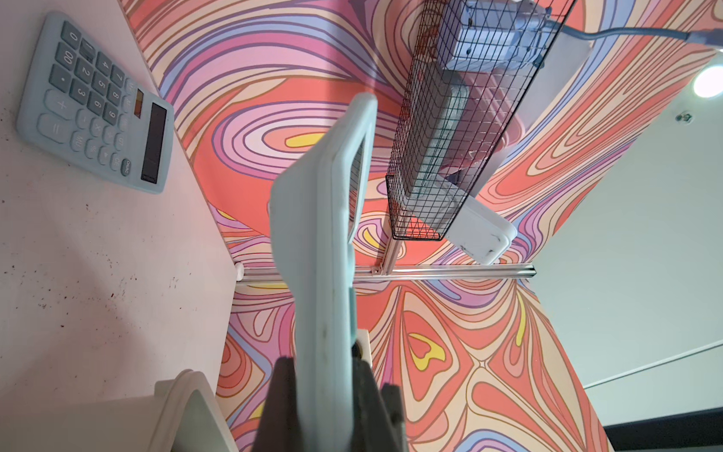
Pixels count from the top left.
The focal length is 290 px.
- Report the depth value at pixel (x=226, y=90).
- 456 millimeters.
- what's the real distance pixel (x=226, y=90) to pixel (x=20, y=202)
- 312 millimeters.
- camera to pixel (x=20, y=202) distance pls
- 216 millimeters.
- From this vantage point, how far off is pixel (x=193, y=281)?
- 529 millimeters.
